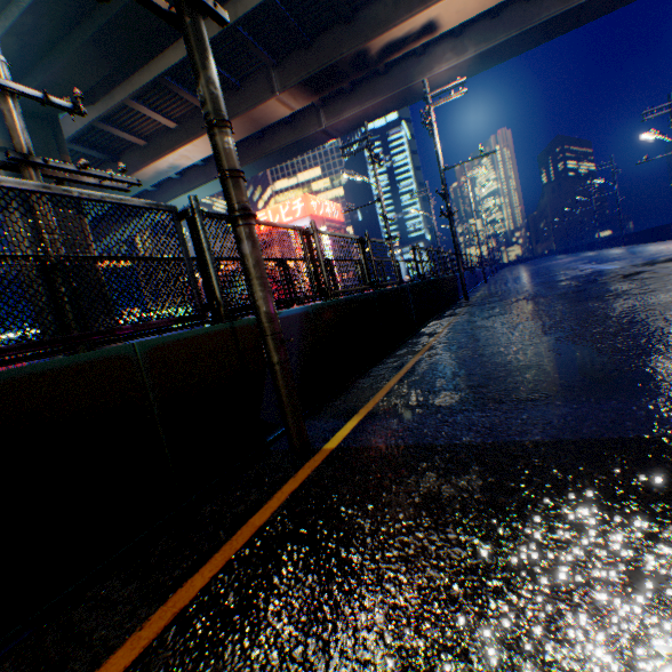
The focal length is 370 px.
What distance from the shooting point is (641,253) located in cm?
2183

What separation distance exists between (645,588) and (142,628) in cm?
217

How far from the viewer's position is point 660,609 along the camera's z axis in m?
1.25

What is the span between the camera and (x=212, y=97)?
3.16 meters

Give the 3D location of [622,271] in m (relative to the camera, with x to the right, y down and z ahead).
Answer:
(10.64, -2.38, 13.55)

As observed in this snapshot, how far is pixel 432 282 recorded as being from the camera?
13524 mm

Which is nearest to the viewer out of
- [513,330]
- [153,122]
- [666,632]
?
[666,632]

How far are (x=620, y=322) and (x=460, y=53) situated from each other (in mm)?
21445

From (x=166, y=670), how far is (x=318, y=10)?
22.2 meters

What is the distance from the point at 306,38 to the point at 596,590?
22.5 m

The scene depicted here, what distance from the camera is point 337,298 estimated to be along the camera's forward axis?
19.9 feet

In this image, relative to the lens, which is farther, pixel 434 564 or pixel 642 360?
pixel 642 360

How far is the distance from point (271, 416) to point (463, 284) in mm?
14950

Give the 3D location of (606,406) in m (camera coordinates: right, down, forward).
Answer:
(2.17, 0.57, 2.91)

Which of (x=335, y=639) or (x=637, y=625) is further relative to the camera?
(x=335, y=639)

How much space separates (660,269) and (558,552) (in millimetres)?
13811

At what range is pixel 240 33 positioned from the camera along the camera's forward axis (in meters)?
16.8

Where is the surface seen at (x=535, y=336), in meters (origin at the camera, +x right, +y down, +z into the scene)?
(3.32, 0.02, 6.05)

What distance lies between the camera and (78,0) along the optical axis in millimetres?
12808

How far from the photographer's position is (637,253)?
903 inches

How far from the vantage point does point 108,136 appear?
22476 mm

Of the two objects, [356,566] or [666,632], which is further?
[356,566]

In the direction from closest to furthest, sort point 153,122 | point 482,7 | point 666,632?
point 666,632 → point 482,7 → point 153,122
